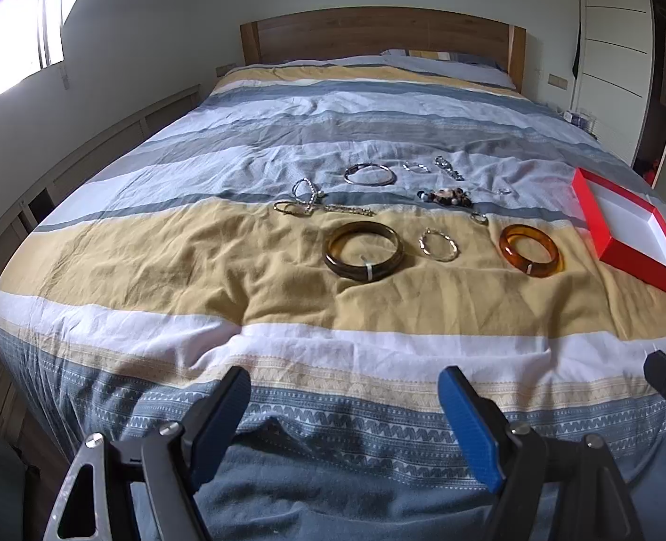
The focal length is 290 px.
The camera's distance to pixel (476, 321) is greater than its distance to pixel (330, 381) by 3 cm.
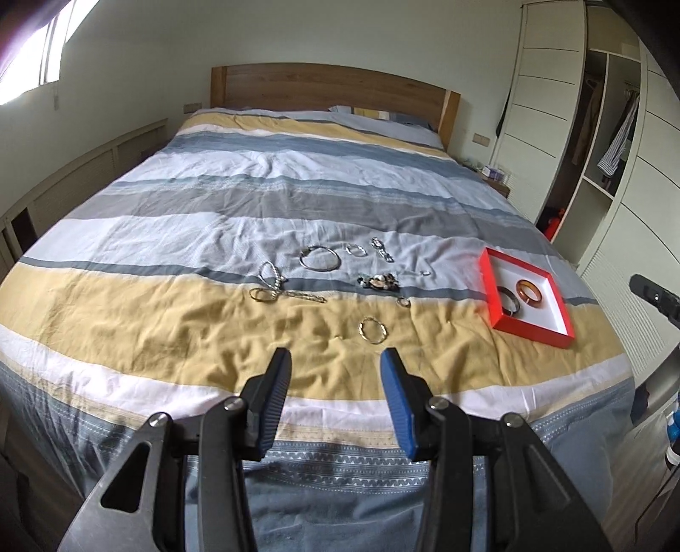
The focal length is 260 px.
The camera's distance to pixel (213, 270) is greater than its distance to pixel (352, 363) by 8 cm.
